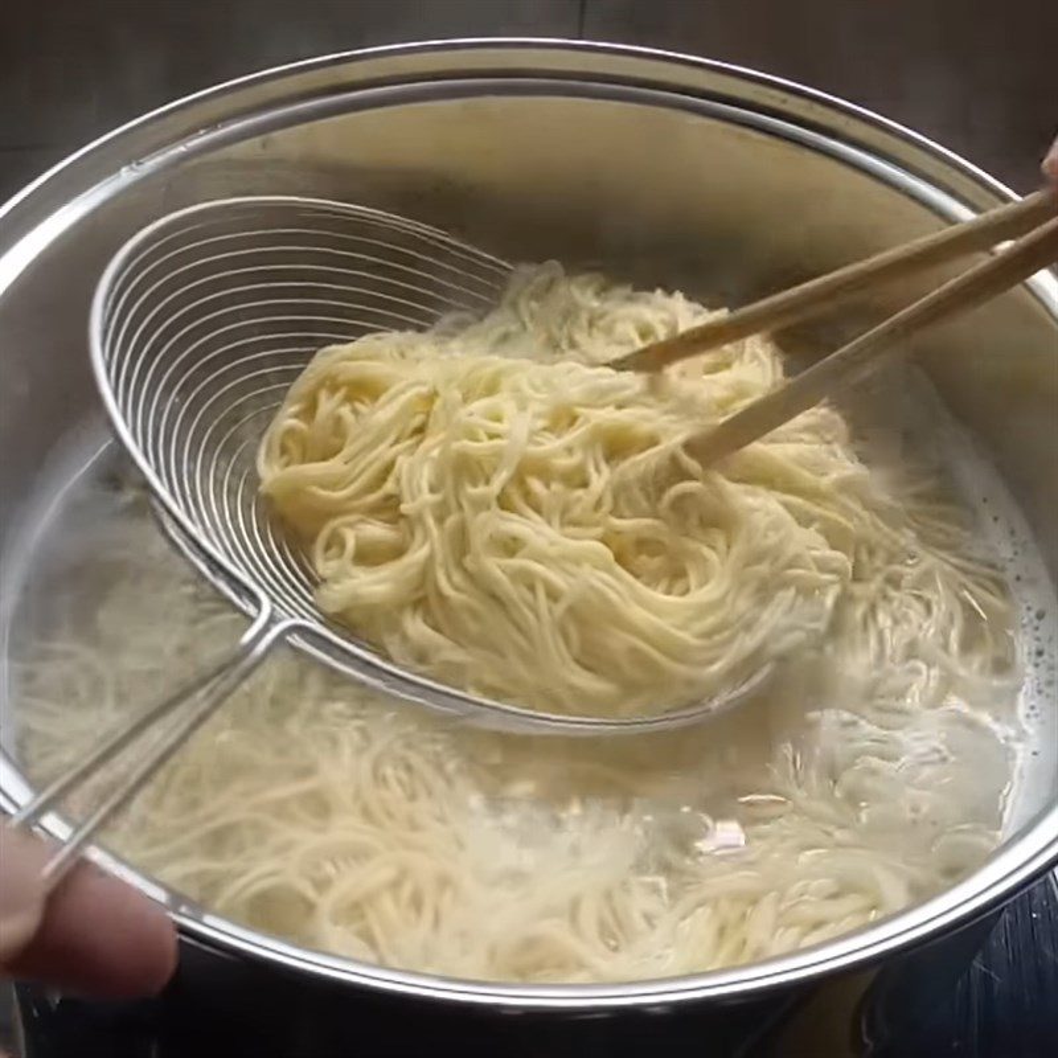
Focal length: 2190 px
Range to the skimmer wire frame seen at [213, 414]?
The skimmer wire frame seen at [213, 414] sits about 476 mm away.
How far is the spot at [1009, 447] from where the picture was taken?
492 mm, roughly.
Camera-to-spot at [606, 557] range?
It's 444 mm away.
From this vantage point, how far off is the spot at [491, 595]?
It's about 442 mm away.
Between the spot at [606, 557] and the skimmer wire frame seen at [213, 414], how far is it?
It comes to 95 mm.
Could you estimate how far the spot at [759, 791] is from the camera?
433 mm or so.
